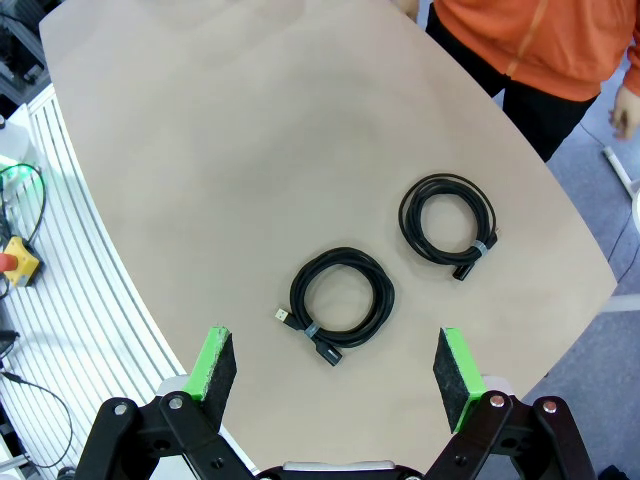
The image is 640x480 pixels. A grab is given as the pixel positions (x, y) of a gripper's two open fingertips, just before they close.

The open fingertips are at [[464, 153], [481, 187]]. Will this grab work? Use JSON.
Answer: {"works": false, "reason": "misses"}

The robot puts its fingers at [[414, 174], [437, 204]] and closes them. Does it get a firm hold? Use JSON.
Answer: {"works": true}

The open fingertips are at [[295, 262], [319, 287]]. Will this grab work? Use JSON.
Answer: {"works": true}

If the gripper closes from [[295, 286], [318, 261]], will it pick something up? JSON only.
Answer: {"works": false, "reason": "too_narrow"}

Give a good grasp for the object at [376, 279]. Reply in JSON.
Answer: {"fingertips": [[294, 263], [320, 285]]}

